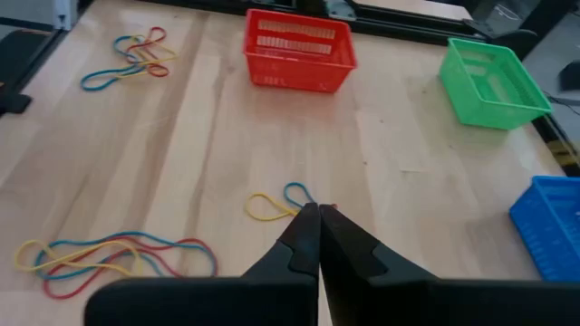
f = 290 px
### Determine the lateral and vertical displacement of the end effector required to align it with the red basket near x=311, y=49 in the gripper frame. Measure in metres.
It's 0.020m to the right and 0.063m up.

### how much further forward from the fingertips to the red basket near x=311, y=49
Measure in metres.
Looks like 0.414m.

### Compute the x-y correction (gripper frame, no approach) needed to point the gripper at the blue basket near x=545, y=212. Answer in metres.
Go 0.252m to the right and 0.097m down.

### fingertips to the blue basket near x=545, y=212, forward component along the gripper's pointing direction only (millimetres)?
The blue basket near x=545, y=212 is 170mm ahead.

